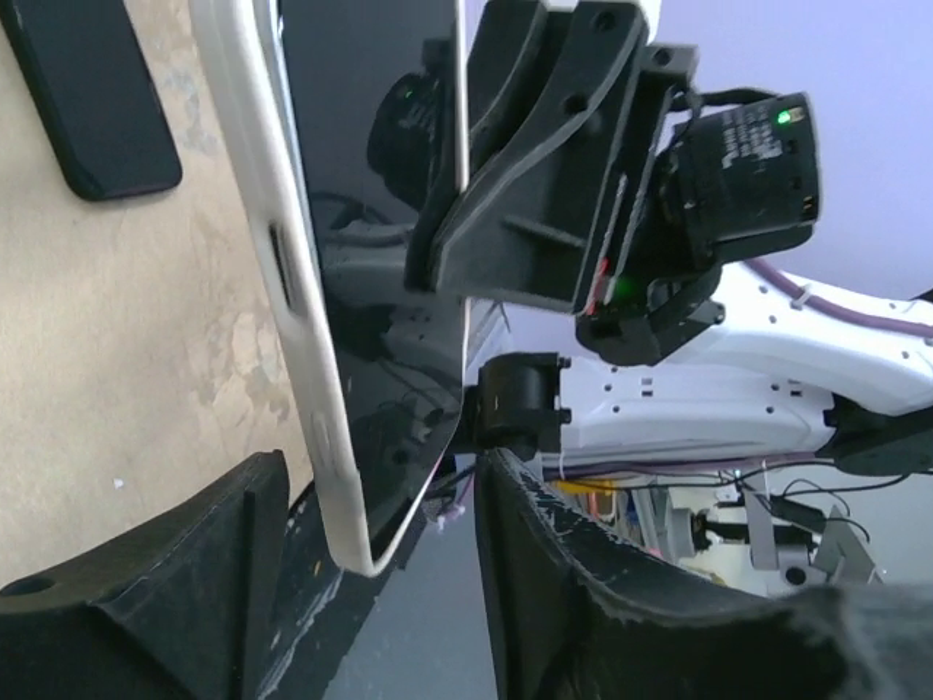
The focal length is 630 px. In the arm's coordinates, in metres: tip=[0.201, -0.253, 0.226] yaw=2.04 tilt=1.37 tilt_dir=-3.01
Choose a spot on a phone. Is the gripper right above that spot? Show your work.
Phone: pixel (73, 37)
Spot straight below the gripper: (375, 462)
Offset right in the image ≈ -0.003 m
Offset up in the image ≈ 0.245 m
Image right, in the arm's axes = (cos(yaw), sin(yaw)) = (cos(2.04), sin(2.04)) = (-0.452, 0.892)
Image up, in the arm's axes = (-sin(yaw), cos(yaw)) = (-0.892, -0.452)
Move = offset right × image right + offset up × image up = -0.003 × (-0.452, 0.892) + 0.245 × (-0.892, -0.452) = (-0.217, -0.113) m
Goal = tip + move = (0.201, -0.253) + (-0.217, -0.113) = (-0.016, -0.366) m
Length of the move = √((-0.217)² + (-0.113)²) = 0.245 m
Lined up (within 0.02 m)? 0.245 ≥ 0.02, so no
